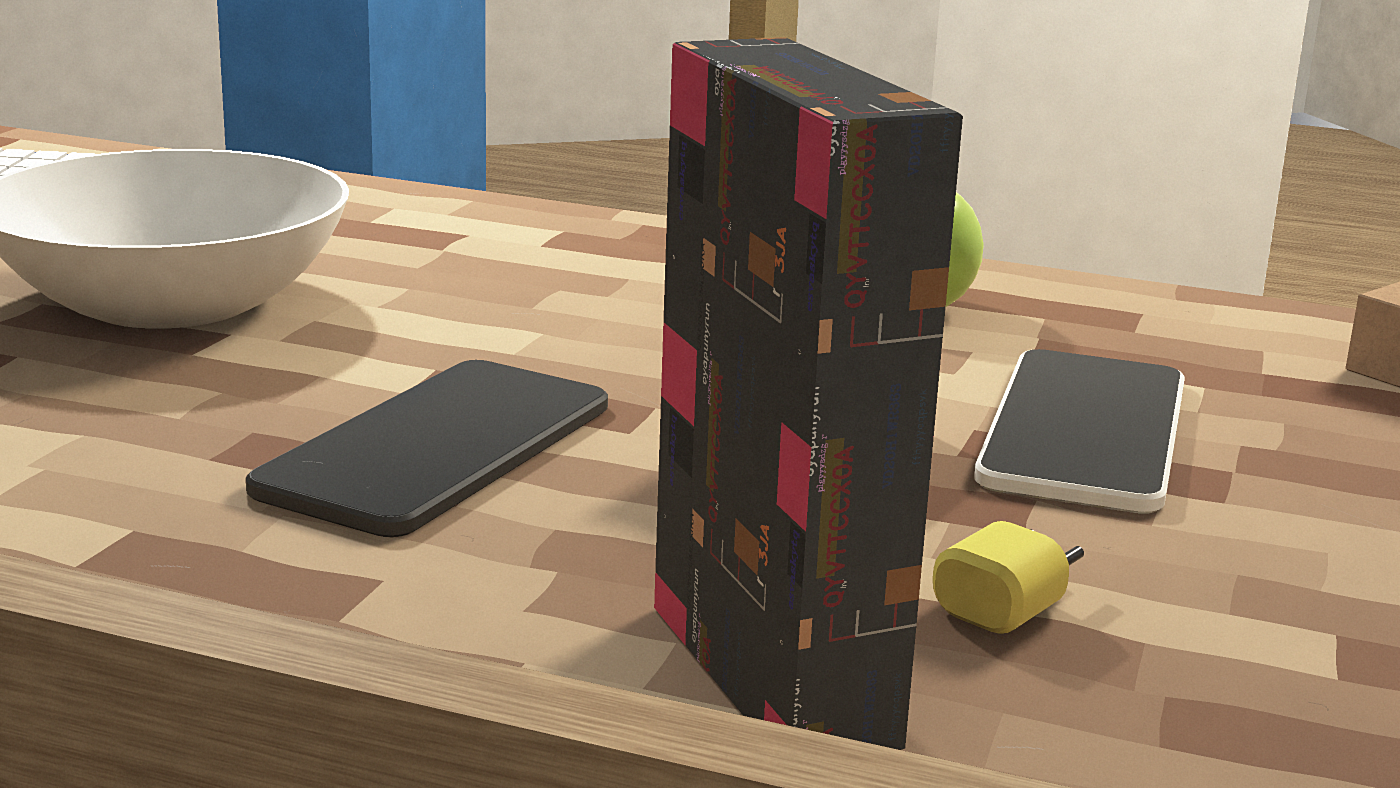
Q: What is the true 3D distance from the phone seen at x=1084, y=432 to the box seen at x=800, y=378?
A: approx. 0.292 m
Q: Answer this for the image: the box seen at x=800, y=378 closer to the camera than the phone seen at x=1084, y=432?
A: yep
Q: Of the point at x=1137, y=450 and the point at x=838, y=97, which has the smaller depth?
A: the point at x=838, y=97
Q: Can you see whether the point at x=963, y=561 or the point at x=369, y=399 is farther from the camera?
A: the point at x=369, y=399
